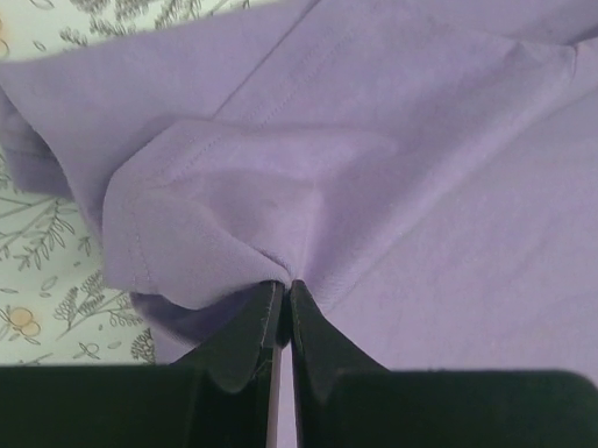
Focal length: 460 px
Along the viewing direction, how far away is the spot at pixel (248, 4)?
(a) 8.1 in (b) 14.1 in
a
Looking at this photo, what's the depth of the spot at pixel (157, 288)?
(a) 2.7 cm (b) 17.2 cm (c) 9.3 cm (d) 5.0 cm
b
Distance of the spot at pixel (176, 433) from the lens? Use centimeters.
3.1 cm
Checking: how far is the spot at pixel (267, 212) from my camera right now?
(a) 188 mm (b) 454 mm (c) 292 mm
a
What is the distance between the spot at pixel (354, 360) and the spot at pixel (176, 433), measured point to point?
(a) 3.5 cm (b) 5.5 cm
b
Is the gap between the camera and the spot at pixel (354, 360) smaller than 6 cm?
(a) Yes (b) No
b
